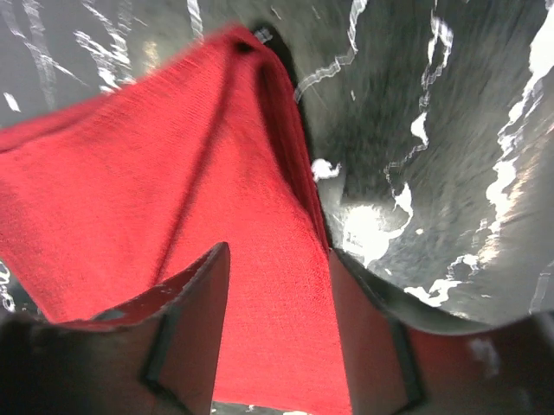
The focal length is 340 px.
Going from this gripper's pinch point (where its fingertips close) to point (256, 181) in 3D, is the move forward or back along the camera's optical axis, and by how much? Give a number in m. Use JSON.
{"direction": "forward", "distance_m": 0.021}

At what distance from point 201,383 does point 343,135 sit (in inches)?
4.50

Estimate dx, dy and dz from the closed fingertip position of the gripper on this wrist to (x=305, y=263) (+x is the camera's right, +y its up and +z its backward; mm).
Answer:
(16, -10, -41)

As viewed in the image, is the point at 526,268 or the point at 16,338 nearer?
the point at 16,338

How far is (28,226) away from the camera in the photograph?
0.795 ft

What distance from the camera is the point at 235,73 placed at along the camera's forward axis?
5.93 inches

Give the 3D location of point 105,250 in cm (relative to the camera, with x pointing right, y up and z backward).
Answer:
(-11.9, -2.7, -22.9)

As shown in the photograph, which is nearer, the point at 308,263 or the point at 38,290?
the point at 308,263

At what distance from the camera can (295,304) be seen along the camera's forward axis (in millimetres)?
207

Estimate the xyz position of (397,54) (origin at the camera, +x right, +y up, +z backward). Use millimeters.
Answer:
(47, 62, -133)

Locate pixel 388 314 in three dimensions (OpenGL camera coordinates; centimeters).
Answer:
(2.4, -2.3, -7.6)

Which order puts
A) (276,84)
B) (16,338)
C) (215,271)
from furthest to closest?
(276,84)
(215,271)
(16,338)

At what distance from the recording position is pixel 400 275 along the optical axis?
182 millimetres

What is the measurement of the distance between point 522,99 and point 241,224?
13.8 cm

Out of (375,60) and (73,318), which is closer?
(375,60)

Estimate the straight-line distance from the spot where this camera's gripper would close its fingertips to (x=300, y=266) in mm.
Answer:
47

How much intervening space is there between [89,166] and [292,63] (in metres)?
0.13

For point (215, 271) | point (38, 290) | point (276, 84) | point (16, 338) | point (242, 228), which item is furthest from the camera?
point (38, 290)

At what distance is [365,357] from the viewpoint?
8.5 centimetres

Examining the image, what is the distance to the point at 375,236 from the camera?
175 millimetres

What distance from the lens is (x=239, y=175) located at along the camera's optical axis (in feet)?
0.56

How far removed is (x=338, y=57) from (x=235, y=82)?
0.05 m

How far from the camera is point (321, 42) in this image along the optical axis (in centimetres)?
13.9

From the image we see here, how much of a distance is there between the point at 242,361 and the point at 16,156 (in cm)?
20.4

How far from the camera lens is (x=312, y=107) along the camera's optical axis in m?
0.15

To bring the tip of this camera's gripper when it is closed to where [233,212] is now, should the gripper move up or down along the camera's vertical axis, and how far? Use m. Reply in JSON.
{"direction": "up", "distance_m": 0.019}

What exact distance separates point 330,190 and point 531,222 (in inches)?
3.57
